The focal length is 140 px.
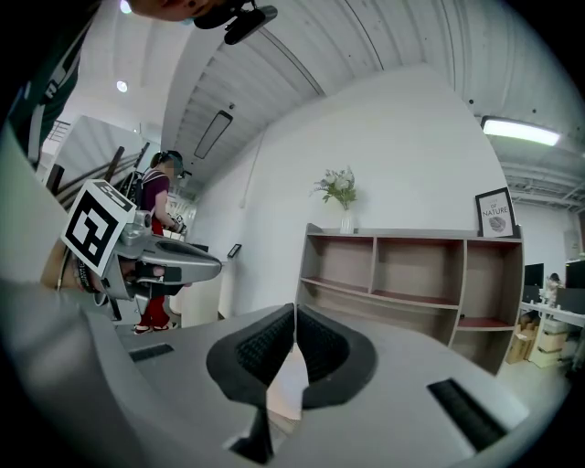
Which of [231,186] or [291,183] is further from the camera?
[231,186]

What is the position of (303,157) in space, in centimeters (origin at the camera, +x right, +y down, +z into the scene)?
(4.8, -61.1, 100.3)

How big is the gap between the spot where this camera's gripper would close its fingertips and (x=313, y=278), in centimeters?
59.3

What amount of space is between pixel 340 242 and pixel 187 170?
3856 mm

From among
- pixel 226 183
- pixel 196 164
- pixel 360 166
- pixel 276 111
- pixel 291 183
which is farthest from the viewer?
pixel 196 164

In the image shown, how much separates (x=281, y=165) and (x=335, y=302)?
1.14 m

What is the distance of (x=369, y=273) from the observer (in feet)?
1.86

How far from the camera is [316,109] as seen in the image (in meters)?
1.06

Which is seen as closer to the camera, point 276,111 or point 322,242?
point 322,242

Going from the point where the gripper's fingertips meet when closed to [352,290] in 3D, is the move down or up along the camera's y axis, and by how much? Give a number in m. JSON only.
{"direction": "down", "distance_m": 0.162}

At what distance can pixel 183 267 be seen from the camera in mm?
128

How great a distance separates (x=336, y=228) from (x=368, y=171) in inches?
14.20

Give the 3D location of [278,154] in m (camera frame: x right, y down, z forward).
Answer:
(-0.182, -0.797, 1.234)

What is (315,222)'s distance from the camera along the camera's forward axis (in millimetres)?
811

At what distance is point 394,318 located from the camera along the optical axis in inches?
17.72

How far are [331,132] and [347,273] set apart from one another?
993 millimetres

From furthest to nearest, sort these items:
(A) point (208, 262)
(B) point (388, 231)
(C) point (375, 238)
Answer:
(B) point (388, 231)
(C) point (375, 238)
(A) point (208, 262)

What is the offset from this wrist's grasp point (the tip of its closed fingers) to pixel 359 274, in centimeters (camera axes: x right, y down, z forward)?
(29.8, 13.1, 48.9)

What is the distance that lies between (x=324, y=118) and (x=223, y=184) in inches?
72.04

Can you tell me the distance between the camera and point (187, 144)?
1900 mm

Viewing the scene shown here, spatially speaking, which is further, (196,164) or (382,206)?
(196,164)

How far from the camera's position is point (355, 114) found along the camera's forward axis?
0.77m

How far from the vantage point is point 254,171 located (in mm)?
1446

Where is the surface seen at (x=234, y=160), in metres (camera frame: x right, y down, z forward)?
(-1.043, -1.250, 2.025)

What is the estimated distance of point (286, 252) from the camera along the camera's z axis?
2.955ft

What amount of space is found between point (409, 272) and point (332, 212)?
0.48m

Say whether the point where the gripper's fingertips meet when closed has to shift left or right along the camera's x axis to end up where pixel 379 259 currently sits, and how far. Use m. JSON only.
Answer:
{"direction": "right", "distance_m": 0.353}
